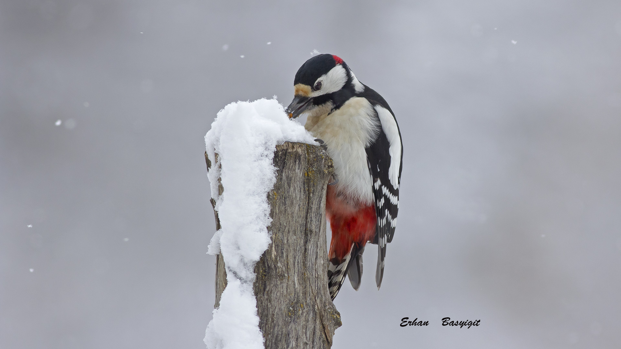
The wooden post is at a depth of thirty-five centimetres.
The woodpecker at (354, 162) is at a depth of forty-three centimetres.
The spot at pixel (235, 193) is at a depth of thirty-four centimetres.
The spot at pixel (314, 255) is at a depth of thirty-six centimetres.
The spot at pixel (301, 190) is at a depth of thirty-five centimetres.
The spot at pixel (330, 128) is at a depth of forty-three centimetres.
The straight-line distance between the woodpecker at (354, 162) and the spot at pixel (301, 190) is nine centimetres.
